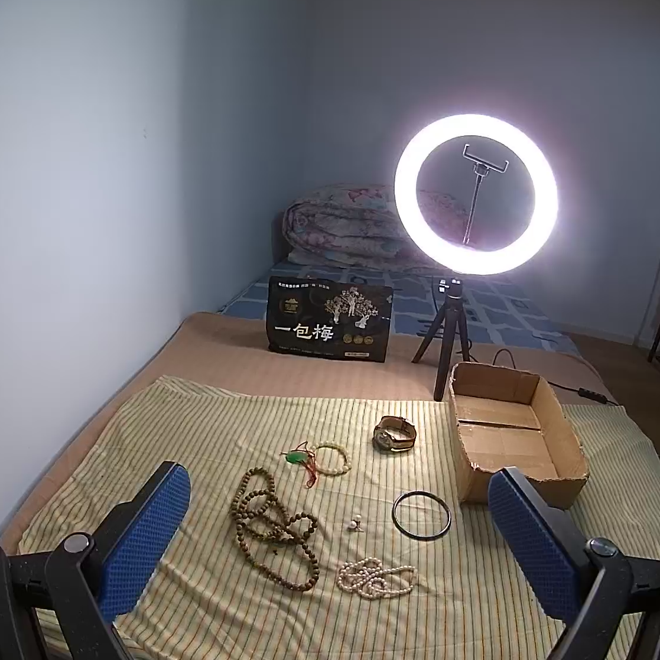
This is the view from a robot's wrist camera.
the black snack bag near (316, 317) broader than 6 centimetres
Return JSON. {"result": true}
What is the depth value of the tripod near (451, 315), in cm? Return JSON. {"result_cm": 58.4}
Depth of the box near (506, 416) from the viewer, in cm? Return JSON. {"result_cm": 53.9}
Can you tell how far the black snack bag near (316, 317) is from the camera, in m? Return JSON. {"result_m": 0.667}
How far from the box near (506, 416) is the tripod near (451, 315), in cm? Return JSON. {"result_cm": 19.1}
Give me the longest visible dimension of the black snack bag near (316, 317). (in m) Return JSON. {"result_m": 0.230}
